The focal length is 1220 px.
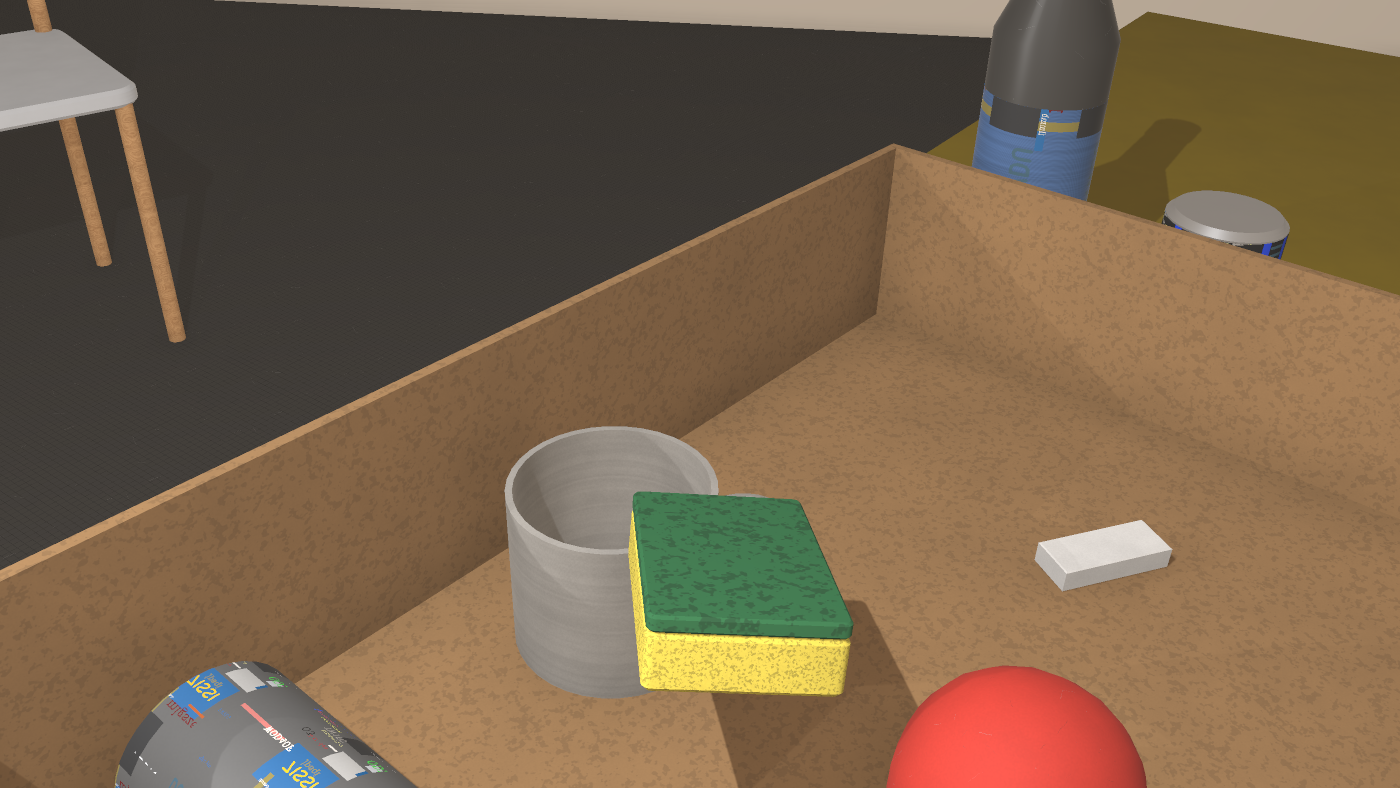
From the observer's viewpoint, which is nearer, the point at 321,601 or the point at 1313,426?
the point at 321,601

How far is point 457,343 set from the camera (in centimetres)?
218.6

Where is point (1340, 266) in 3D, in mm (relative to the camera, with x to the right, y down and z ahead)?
(480, -95, 911)

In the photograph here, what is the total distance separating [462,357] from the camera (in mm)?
528

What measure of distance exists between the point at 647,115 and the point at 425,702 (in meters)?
2.839

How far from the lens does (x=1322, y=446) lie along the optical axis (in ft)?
2.143

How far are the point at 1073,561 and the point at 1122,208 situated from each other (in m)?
0.496

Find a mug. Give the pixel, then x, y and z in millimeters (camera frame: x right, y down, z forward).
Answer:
(582, 584), at (-47, 76, 487)

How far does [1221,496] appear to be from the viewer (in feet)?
2.146

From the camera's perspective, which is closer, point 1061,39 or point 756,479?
point 756,479

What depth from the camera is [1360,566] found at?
60.8 centimetres

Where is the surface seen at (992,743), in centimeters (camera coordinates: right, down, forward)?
(8.7, 10.4, 36.3)

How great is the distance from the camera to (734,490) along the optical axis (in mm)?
647

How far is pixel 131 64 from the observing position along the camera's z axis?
3457 mm

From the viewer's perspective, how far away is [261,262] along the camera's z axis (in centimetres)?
243.5

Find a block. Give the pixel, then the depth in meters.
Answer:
(1102, 555), 0.590 meters

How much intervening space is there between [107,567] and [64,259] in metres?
2.280

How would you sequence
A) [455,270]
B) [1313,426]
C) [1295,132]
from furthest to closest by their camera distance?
[455,270] > [1295,132] > [1313,426]

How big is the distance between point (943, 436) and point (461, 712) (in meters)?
0.321
